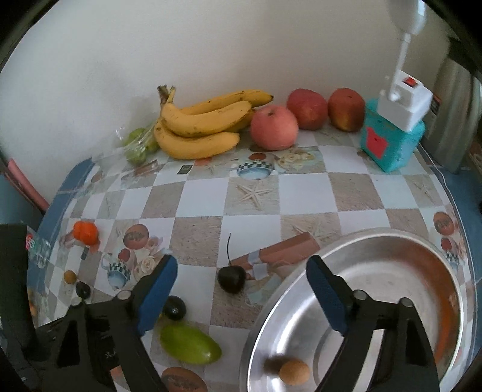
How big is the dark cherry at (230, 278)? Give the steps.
Real span ≈ 2.7 cm
Endpoints: (216, 278), (246, 280)
Span in the image = √((246 − 216)² + (280 − 278)²) = 30 px
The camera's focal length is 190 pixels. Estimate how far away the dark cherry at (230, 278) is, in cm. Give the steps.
Depth = focal length × real span ÷ span in the image = 190 × 2.7 ÷ 30 = 17.1 cm
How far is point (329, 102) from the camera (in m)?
0.255
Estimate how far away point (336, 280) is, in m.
0.078
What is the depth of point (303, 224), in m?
0.190
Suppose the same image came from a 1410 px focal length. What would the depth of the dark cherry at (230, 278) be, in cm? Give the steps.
Depth = focal length × real span ÷ span in the image = 1410 × 2.7 ÷ 30 = 126.9 cm
